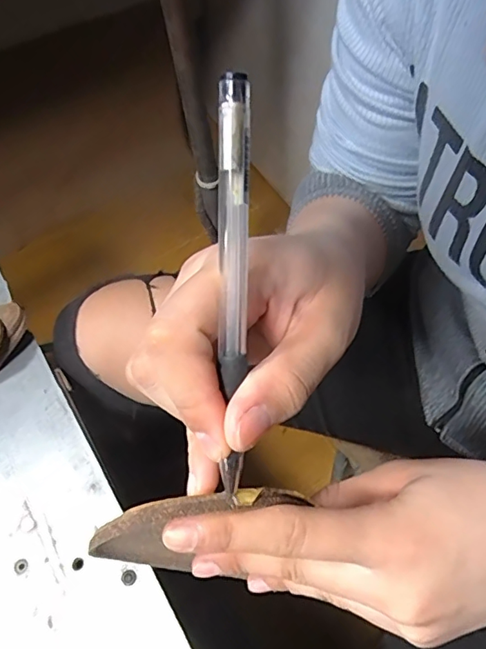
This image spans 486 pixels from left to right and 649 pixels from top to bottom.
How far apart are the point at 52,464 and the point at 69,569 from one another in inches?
3.37

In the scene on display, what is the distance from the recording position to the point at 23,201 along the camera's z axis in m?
1.222

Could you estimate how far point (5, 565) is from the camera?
15.17 inches

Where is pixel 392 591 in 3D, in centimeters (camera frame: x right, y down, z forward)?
(5.5, 9.8, 18.5)

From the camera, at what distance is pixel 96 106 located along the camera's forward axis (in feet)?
3.863

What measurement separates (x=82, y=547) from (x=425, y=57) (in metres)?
0.396

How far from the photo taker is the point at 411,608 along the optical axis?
0.601ft

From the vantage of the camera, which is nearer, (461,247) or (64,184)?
(461,247)

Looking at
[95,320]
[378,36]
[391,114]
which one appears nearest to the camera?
[378,36]

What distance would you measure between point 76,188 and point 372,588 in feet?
4.156

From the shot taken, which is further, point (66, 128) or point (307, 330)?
point (66, 128)

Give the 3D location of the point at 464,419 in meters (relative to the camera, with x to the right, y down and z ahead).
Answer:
(0.177, 0.076, 0.403)

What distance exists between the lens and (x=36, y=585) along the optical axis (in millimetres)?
377

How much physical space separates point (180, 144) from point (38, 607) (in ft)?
3.998

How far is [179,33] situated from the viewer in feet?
1.703

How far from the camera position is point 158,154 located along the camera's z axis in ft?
4.424

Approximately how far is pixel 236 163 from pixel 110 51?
3.638ft

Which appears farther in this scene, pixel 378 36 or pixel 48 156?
pixel 48 156

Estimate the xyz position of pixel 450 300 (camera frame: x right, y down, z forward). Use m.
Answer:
(0.169, -0.020, 0.410)

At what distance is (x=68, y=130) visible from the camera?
46.59 inches

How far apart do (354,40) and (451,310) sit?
0.218m

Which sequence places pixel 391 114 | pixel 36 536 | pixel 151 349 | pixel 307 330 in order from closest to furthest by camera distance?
pixel 151 349, pixel 307 330, pixel 391 114, pixel 36 536

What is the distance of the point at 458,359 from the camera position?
0.384 metres
